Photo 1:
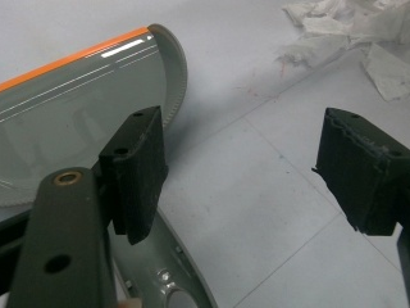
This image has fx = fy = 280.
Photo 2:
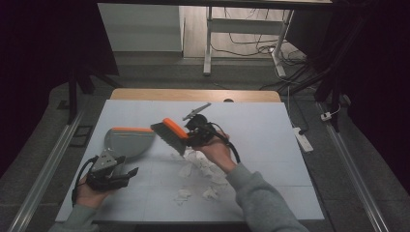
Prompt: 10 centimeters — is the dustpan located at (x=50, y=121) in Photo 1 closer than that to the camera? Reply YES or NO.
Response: NO

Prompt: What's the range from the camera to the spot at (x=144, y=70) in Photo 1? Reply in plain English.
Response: Looking through the camera, the spot at (x=144, y=70) in Photo 1 is about 23.3 centimeters away.

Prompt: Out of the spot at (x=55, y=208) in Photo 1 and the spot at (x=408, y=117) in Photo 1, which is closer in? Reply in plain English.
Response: Of the spot at (x=55, y=208) in Photo 1 and the spot at (x=408, y=117) in Photo 1, the shallower in depth is the spot at (x=55, y=208) in Photo 1.

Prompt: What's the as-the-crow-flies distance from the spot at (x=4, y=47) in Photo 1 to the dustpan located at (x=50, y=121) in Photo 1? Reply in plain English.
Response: Between the spot at (x=4, y=47) in Photo 1 and the dustpan located at (x=50, y=121) in Photo 1, the distance is 10.7 centimeters.

